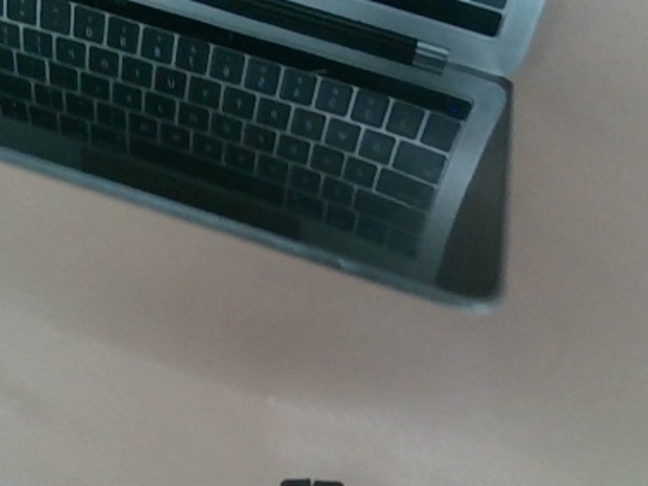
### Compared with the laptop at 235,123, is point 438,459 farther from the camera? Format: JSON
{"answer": true}

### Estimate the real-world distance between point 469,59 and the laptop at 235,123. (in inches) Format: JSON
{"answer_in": 5}

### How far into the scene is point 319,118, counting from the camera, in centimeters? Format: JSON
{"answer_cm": 34}

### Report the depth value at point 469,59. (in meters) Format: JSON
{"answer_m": 0.31}

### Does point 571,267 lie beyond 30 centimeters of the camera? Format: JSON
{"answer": true}

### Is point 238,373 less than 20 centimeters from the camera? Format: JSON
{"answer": false}

